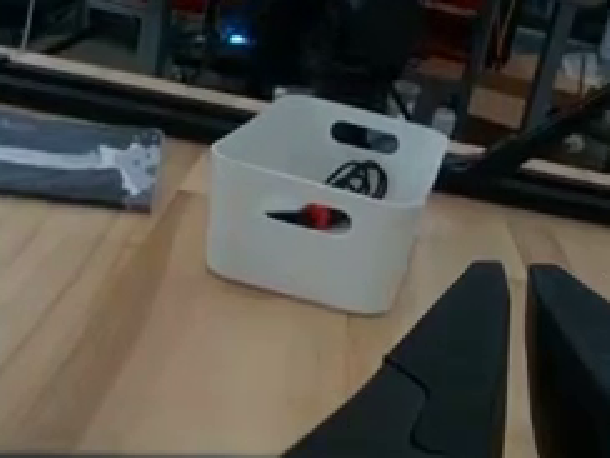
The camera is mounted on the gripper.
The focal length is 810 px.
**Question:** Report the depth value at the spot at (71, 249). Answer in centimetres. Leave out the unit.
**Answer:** 54.6

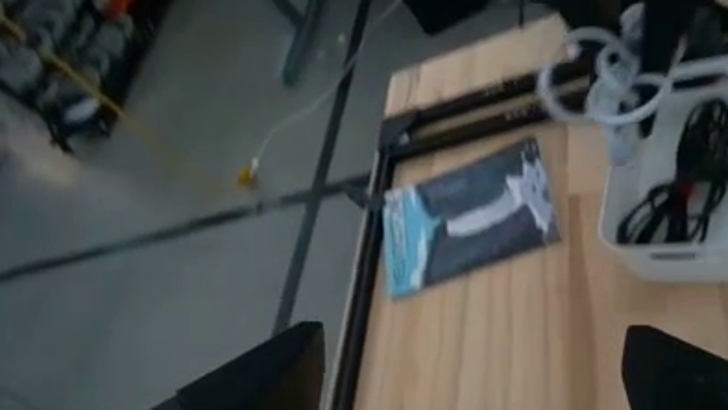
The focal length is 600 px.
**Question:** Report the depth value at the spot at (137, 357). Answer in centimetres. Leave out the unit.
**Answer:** 250.1

